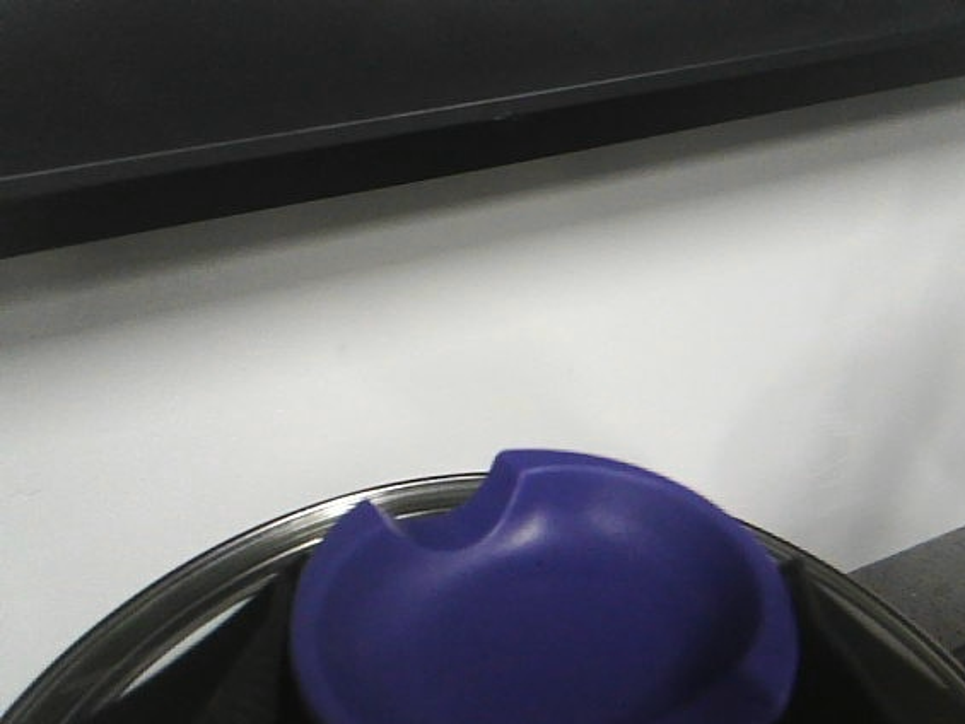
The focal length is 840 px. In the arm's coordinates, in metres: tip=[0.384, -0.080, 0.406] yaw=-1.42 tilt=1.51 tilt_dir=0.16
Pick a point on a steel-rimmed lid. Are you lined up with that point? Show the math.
Steel-rimmed lid: pixel (173, 589)
Spot straight below the gripper: (544, 615)
Gap right in the image: about -0.073 m
Gap up in the image: about 0.038 m
Image right, in the arm's axes = (cos(yaw), sin(yaw)) = (cos(-1.42), sin(-1.42)) = (0.150, -0.989)
Image up, in the arm's axes = (-sin(yaw), cos(yaw)) = (0.989, 0.150)
Move = gap right * image right + gap up * image up = -0.073 * (0.150, -0.989) + 0.038 * (0.989, 0.150) = (0.027, 0.078) m
Goal = tip + move = (0.384, -0.080) + (0.027, 0.078) = (0.411, -0.002) m
Distance to move = sqrt(0.027^2 + 0.078^2) = 0.083 m
Lined up (within 0.02 m)? 0.083 >= 0.02, so no
